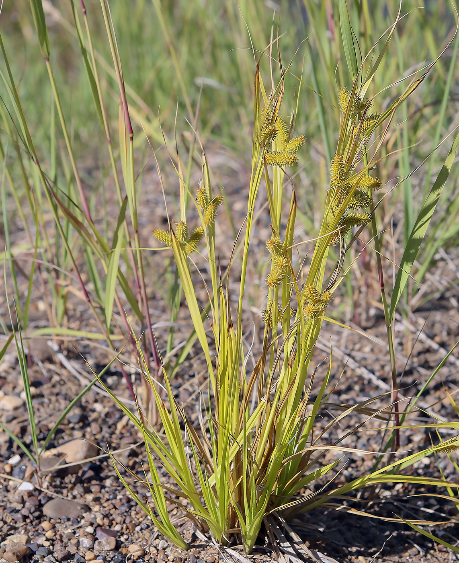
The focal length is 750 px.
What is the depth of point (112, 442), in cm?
39.8
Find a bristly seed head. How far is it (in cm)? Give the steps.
Pixel: (281, 158)
Endpoints: (264, 156), (298, 159)
Apparent size = sqrt((298 - 264)**2 + (159 - 156)**2) = 34 px
True size ~ 1.2 cm
Distance = focal length * true size / apparent size = 750 * 1.2 / 34 = 26.5 cm
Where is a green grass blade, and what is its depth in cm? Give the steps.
Pixel: (113, 264)
Endpoints: (107, 329), (126, 197)
Apparent size = sqrt((126 - 107)**2 + (329 - 197)**2) = 133 px
True size ~ 6.3 cm
Distance = focal length * true size / apparent size = 750 * 6.3 / 133 = 35.5 cm
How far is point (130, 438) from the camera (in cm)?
39.9
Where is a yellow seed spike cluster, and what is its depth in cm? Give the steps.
Pixel: (281, 141)
Endpoints: (267, 111), (290, 165)
Apparent size = sqrt((290 - 267)**2 + (165 - 111)**2) = 59 px
True size ~ 2.1 cm
Distance = focal length * true size / apparent size = 750 * 2.1 / 59 = 26.7 cm
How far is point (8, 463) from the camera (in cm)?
38.3
